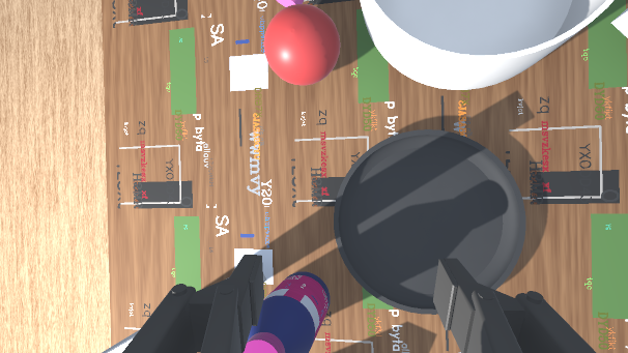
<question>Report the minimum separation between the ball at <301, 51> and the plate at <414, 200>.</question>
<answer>roughly 81 millimeters</answer>
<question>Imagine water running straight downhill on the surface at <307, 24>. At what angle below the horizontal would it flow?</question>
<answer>roughly 22°</answer>
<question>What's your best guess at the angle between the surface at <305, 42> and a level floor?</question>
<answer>roughly 24°</answer>
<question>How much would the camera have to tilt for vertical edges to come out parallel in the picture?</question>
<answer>roughly 79°</answer>
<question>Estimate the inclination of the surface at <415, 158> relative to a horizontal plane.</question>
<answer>roughly 0°</answer>
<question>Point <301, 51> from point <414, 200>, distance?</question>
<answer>roughly 176 millimeters</answer>
